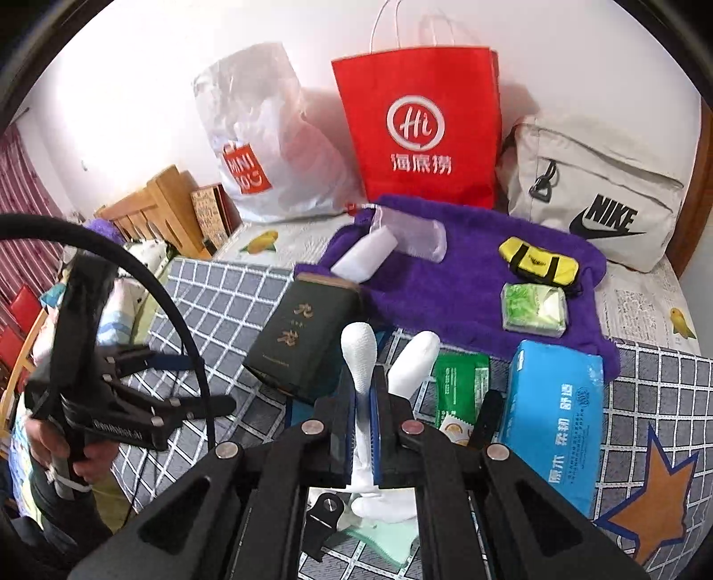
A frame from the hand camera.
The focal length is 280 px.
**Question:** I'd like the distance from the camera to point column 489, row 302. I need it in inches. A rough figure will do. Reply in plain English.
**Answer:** I'd estimate 12 inches.

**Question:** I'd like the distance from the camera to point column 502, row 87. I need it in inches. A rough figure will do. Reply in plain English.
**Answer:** I'd estimate 12 inches.

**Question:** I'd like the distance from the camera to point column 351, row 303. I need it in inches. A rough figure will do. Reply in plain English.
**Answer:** I'd estimate 10 inches.

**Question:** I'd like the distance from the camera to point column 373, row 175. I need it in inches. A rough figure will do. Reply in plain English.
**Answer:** I'd estimate 17 inches.

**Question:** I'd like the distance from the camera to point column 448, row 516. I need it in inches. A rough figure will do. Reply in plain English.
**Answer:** I'd estimate 2 inches.

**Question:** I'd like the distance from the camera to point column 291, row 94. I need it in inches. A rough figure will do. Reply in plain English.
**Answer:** I'd estimate 12 inches.

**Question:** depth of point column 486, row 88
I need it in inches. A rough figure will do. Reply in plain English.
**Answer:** Looks like 9 inches.

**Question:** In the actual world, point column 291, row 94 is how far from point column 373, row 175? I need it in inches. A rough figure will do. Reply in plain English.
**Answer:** 8 inches

